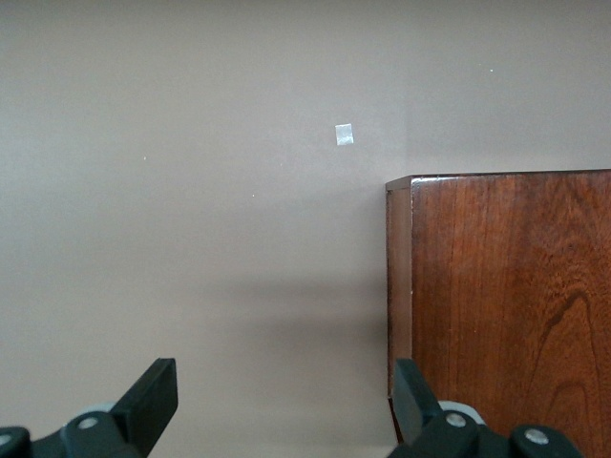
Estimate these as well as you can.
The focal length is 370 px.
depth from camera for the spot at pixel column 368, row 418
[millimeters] 590
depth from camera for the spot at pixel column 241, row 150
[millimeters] 566
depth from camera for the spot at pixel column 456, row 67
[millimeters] 532
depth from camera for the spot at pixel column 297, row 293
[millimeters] 580
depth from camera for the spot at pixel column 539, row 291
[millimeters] 349
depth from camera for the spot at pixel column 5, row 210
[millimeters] 605
